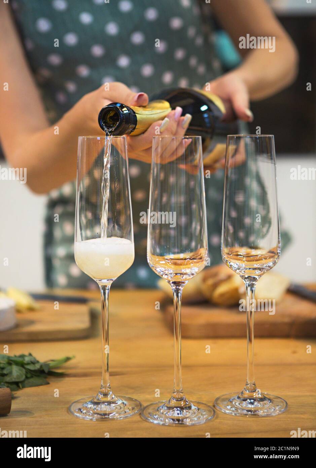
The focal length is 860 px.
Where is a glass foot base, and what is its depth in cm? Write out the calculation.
Location: (177, 414)
Opposite edges: (141, 414), (214, 414)
Size in pixels = 214 - 141 = 73 px
Physical size ≈ 6.1 cm
Depth = focal length × physical size / size in pixels = 860 × 6.1 / 73 = 71.9 cm
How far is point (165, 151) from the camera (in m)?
0.715
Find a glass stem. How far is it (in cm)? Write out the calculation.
Location: (177, 336)
Opposite edges: (177, 282), (178, 405)
Size in pixels = √((178 - 177)² + (405 - 282)²) = 123 px
Physical size ≈ 10.5 cm
Depth = focal length × physical size / size in pixels = 860 × 10.5 / 123 = 73.4 cm
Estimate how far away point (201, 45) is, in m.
1.279
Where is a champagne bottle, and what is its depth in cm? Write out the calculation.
Location: (161, 107)
Opposite edges: (101, 110), (237, 124)
Size in pixels = √((237 - 101)² + (124 - 110)²) = 137 px
Physical size ≈ 14.5 cm
Depth = focal length × physical size / size in pixels = 860 × 14.5 / 137 = 91.0 cm
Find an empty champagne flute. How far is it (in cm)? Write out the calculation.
Location: (176, 253)
Opposite edges: (176, 138), (176, 423)
Size in pixels = 423 - 138 = 285 px
Physical size ≈ 23.7 cm
Depth = focal length × physical size / size in pixels = 860 × 23.7 / 285 = 71.5 cm
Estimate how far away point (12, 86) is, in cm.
113.4
